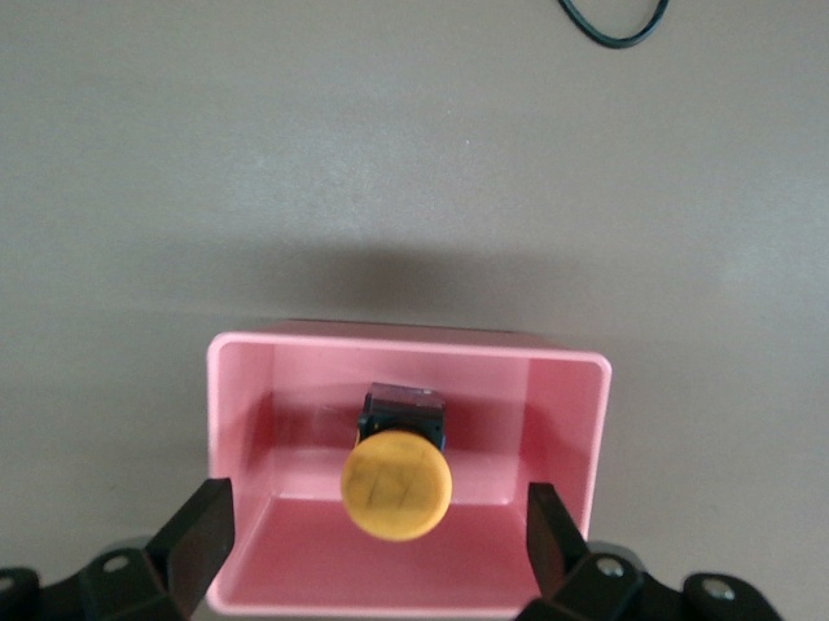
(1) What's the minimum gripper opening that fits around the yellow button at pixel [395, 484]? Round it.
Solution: About 4 cm, judging by the image.
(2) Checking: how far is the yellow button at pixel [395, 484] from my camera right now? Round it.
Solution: 17 cm from the camera.
